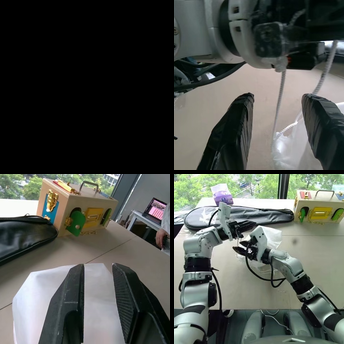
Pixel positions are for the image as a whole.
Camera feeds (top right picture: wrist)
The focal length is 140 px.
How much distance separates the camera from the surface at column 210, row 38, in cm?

It's 10.2 cm away.

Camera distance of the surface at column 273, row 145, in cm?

20.7 cm, roughly.

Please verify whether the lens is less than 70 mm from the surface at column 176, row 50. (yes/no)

No.

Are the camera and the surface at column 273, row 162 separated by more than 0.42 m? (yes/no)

No.

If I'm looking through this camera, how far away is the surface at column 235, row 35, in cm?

Close to 9.1 cm.

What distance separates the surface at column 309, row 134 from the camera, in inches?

Looks like 3.2 in.

